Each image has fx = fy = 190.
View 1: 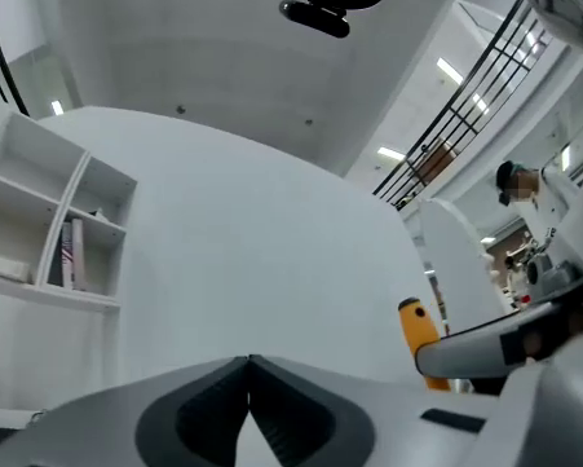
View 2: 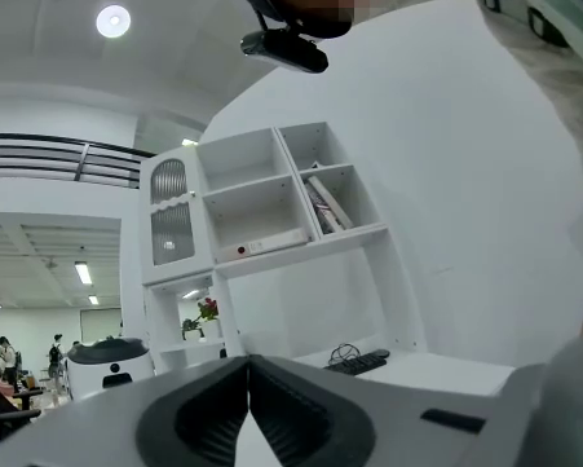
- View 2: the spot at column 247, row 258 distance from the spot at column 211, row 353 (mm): 971
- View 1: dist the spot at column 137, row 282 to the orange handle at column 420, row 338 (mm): 1061
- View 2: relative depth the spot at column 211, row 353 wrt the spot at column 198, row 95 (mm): -2444
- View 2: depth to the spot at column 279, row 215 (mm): 1006
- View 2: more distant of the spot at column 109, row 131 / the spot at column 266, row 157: spot at column 109, row 131
